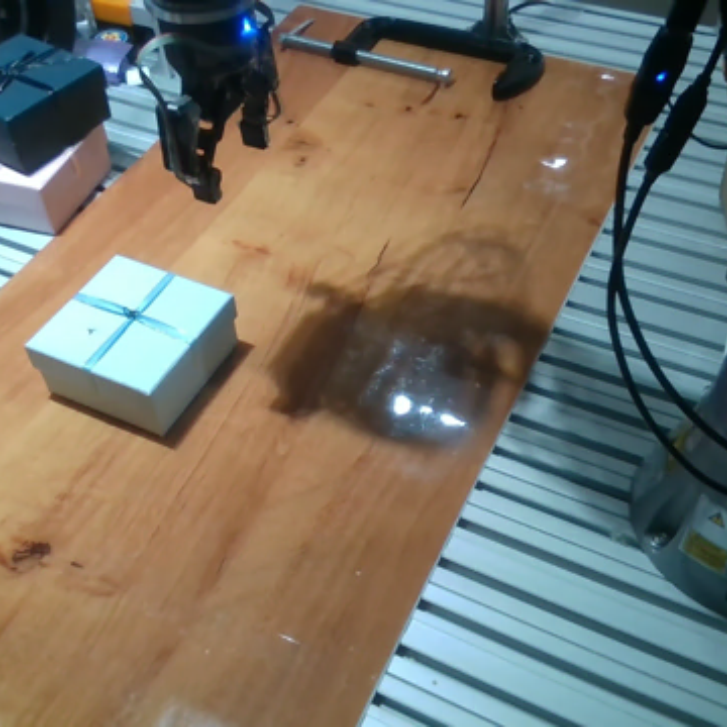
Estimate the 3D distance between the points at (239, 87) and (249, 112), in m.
0.06
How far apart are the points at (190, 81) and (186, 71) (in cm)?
0.9
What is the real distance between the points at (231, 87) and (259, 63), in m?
0.06
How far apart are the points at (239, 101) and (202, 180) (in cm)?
7.5
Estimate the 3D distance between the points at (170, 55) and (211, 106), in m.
0.05
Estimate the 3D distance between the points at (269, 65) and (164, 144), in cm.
13.4
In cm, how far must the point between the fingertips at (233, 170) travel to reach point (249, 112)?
5.5
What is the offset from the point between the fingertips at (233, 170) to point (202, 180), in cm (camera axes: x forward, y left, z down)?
-5.4, 1.9, 2.0
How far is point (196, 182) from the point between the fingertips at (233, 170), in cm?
6.1
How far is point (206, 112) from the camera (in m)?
0.75
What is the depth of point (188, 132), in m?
0.73
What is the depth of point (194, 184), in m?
0.79
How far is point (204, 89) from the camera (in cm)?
74.0
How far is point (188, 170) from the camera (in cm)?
75.5
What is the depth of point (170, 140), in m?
0.74
